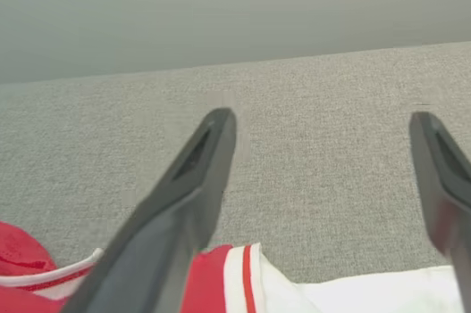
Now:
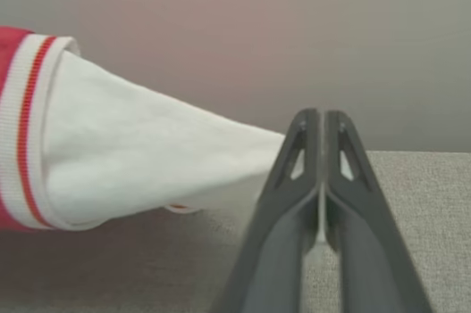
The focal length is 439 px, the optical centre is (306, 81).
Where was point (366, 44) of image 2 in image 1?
out of view
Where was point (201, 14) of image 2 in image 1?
out of view
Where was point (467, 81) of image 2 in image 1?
[391, 14]
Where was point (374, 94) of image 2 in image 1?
[324, 34]
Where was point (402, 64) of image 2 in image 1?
[342, 5]
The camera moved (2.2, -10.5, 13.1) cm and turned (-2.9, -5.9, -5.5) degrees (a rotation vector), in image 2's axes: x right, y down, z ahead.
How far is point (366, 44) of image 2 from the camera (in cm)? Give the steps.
Match in image 1: out of view, so can't triangulate
Depth ≈ 43.2 cm
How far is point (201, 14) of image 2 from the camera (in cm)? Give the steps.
Match in image 1: out of view, so can't triangulate
Depth ≈ 44.3 cm
